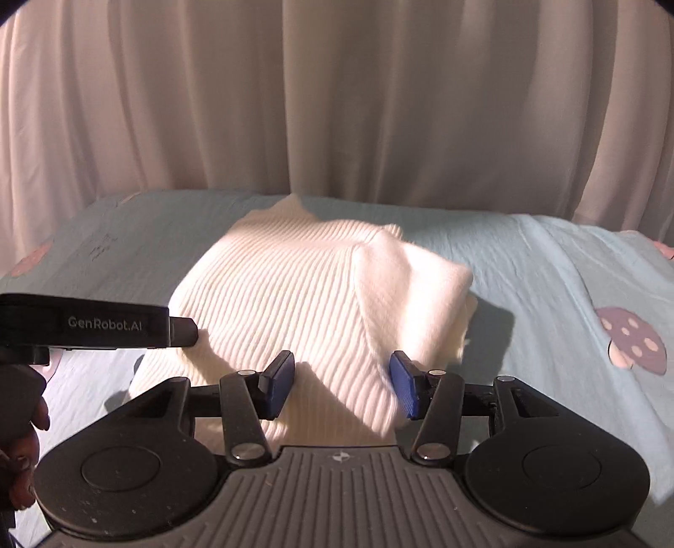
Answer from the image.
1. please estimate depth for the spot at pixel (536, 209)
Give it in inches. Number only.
17.8
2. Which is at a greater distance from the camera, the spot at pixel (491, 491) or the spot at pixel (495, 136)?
spot at pixel (495, 136)
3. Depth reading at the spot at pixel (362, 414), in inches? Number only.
5.1
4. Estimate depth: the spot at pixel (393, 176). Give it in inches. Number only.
19.2
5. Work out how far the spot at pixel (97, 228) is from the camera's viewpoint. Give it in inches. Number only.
18.1
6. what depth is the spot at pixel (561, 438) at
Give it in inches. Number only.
2.0
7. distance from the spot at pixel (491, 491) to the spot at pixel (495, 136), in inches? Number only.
19.2
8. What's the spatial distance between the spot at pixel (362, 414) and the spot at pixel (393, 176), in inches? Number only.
17.1
